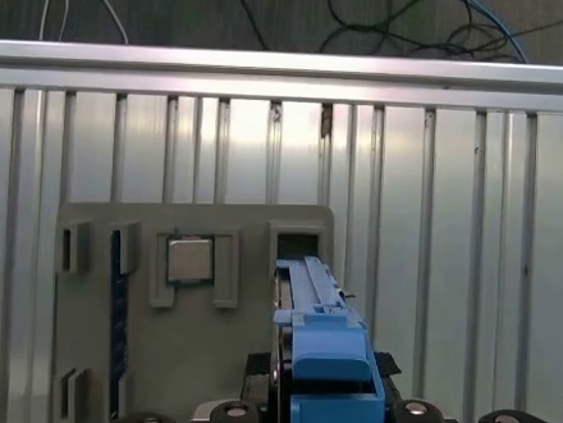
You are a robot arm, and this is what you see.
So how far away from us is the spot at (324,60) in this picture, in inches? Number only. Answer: 15.2
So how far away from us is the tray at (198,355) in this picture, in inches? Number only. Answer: 15.2
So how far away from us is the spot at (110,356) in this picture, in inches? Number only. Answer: 14.6
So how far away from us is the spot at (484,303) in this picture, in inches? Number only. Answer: 15.6
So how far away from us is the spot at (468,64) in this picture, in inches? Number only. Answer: 15.2
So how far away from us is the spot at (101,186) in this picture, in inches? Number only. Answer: 15.4
